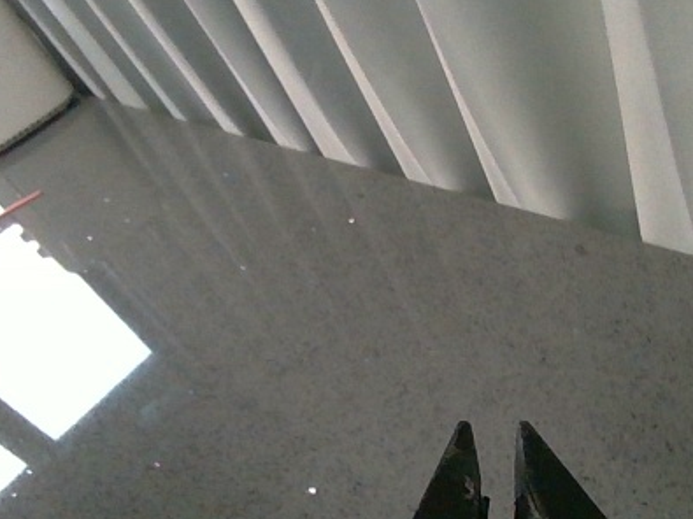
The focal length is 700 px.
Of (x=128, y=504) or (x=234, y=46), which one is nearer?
(x=128, y=504)

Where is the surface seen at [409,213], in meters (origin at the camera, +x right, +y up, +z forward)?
(0.066, 0.047, 0.719)

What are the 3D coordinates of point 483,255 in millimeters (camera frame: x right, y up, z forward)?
(123, 4, 618)

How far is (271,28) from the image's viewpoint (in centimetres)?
69.8

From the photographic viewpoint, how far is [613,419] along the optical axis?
17.10 inches

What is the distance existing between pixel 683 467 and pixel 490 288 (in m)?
0.228

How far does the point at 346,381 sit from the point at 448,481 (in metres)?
0.497

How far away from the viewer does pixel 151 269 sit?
2.885ft

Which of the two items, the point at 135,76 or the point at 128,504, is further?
the point at 135,76

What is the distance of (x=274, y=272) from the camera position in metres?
0.744

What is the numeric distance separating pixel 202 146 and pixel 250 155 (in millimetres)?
136

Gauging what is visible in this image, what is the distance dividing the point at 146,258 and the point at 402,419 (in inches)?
19.77

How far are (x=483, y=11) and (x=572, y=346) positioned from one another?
9.74 inches

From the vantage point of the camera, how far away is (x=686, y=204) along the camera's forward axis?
1.539 ft

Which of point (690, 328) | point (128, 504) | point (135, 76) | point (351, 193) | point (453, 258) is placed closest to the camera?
point (690, 328)

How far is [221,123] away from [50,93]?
1.877 ft

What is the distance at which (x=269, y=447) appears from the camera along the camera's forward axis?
552 mm

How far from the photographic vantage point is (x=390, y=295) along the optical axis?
0.632 meters

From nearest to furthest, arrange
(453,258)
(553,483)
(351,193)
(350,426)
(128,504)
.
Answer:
(553,483) < (350,426) < (128,504) < (453,258) < (351,193)

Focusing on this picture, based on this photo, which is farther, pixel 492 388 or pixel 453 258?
pixel 453 258

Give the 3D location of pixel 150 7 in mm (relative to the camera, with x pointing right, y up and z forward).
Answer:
(-243, 314, 908)

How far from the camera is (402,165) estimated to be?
0.744 m

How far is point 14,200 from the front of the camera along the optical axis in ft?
4.189
